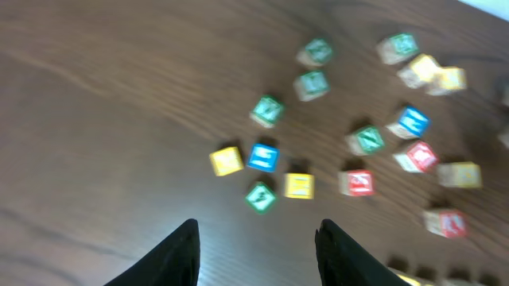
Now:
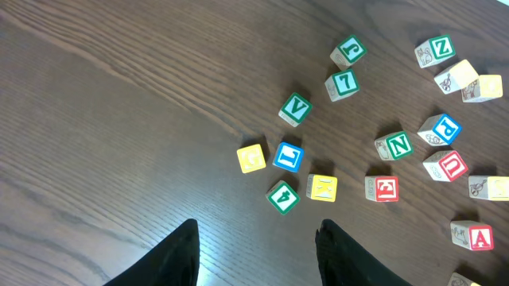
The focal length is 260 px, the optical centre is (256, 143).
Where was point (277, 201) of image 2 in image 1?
[254, 202]
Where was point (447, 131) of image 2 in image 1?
[416, 124]
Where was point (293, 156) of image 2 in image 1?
[269, 157]
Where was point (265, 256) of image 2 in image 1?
[246, 257]
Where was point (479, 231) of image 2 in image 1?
[451, 217]
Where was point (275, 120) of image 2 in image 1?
[248, 122]
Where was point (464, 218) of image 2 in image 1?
[437, 207]
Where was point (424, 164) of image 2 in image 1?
[396, 156]
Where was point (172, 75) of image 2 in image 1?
[144, 85]
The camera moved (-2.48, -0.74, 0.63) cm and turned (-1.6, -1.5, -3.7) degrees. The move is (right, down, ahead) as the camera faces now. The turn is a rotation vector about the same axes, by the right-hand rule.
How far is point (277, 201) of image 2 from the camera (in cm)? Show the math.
Same point in image 1: (254, 202)
Lens distortion: small
Corrected for the turn = (254, 202) rotated by (1.6, 1.5, 3.7) degrees = (257, 194)
Shift in x = 257 - 277 = -20 px
Pixels from centre = 257 - 256 = 1 px
Depth = (focal length × move right - pixels from centre × move ahead) / shift = (260 × (-2.48) - 1 × 0.63) / (-20) = (-644.8 - 0.63) / (-20) = -645.43 / (-20) = 32.3 cm
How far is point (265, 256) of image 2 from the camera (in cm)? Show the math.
Same point in image 1: (246, 257)
Lens distortion: small
Corrected for the turn = (246, 257) rotated by (1.6, 1.5, 3.7) degrees = (246, 248)
Shift in x = 246 - 265 = -19 px
Pixels from centre = 246 - 256 = -10 px
Depth = (focal length × move right - pixels from centre × move ahead) / shift = (260 × (-2.48) - (-10) × 0.63) / (-19) = (-644.8 - (-6.3)) / (-19) = -638.5 / (-19) = 33.6 cm
